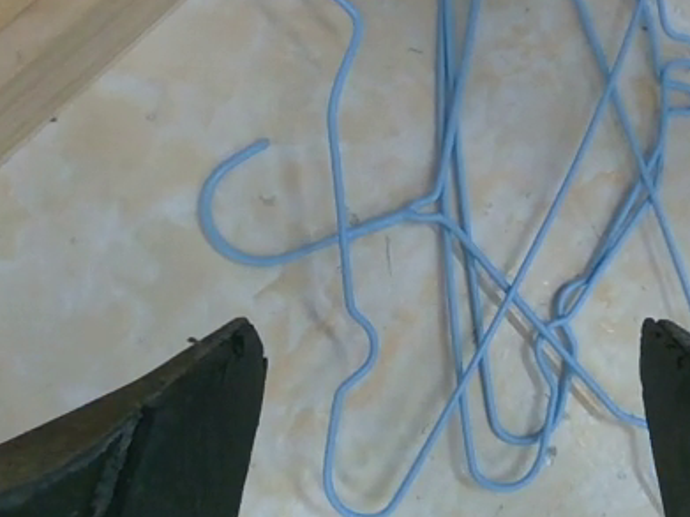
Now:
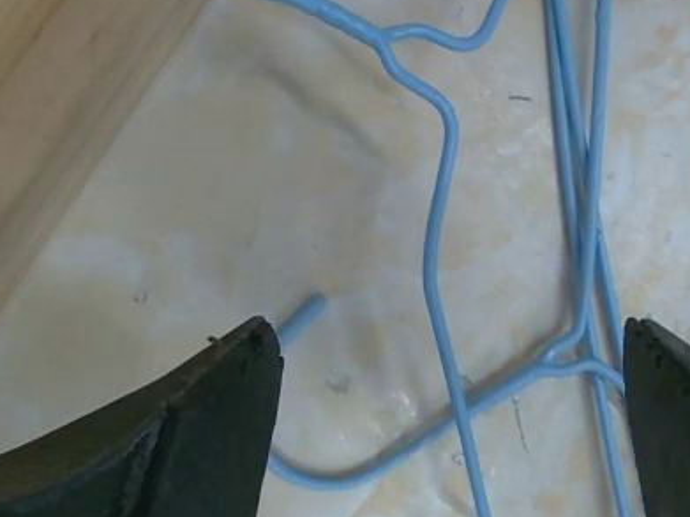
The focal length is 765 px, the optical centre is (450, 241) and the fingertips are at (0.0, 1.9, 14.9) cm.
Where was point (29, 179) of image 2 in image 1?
out of view
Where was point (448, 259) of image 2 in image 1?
[350, 133]
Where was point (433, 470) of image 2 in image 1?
[323, 273]
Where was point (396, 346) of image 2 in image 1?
[311, 184]
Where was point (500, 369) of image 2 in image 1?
[380, 215]
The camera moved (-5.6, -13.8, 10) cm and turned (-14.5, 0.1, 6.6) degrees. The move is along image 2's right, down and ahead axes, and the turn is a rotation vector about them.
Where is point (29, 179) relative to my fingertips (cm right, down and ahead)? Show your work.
In image 1: out of view, so can't triangulate
Estimated depth: about 16.3 cm
Right of the camera = (x - centre x) * depth / focal length = (29 - 450) * 16.3 / 765 = -9.0 cm
Down from the camera = (y - centre y) * depth / focal length = (179 - 241) * 16.3 / 765 = -1.3 cm
Offset = (right, down, depth) - fingertips = (-9.0, -1.3, 16.3) - (0.0, 1.9, 14.9) = (-9.0, -3.2, 1.4) cm
Would the fingertips close on that exact spot? no
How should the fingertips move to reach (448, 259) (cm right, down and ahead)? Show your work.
In image 1: (350, 133)
Lens distortion: small
Without the rotation = (350, 133) rotated by (14.5, -0.1, -6.6) degrees = (317, -62)
Shift in y = -62 - 259 = -321 px
Pixels from centre = -62 - 241 = -303 px
Depth = (focal length * move down - pixels from centre * move ahead) / shift = (765 * (-13.8) - (-303) * 10) / (-321) = (-10557 - (-3030)) / (-321) = -7527 / (-321) = 23.4 cm
Right of the camera = (x - centre x) * depth / focal length = (448 - 450) * 23.4 / 765 = -0.1 cm
Down from the camera = (y - centre y) * depth / focal length = (259 - 241) * 23.4 / 765 = 0.6 cm
Offset = (right, down, depth) - fingertips = (-0.1, 0.6, 23.4) - (0.0, 1.9, 14.9) = (-0.1, -1.3, 8.5) cm
Would the fingertips close on that exact spot? no
